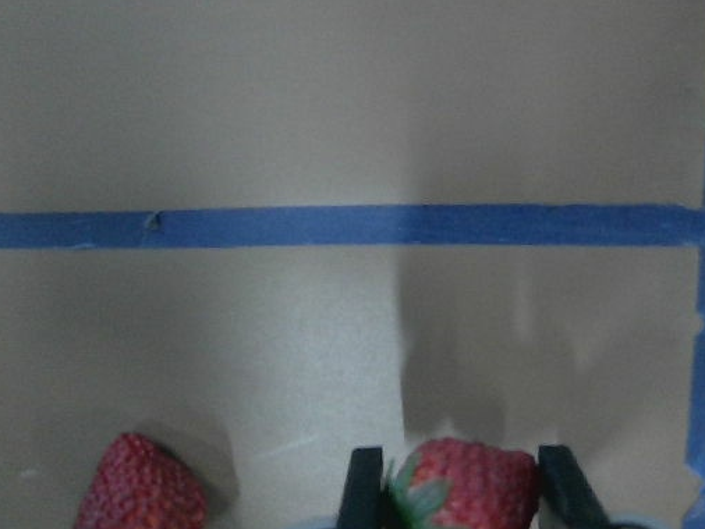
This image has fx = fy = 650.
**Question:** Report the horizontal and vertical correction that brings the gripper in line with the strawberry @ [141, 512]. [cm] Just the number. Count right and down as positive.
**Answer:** -7.9, 0.6

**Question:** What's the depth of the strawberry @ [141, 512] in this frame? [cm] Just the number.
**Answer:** 15.9

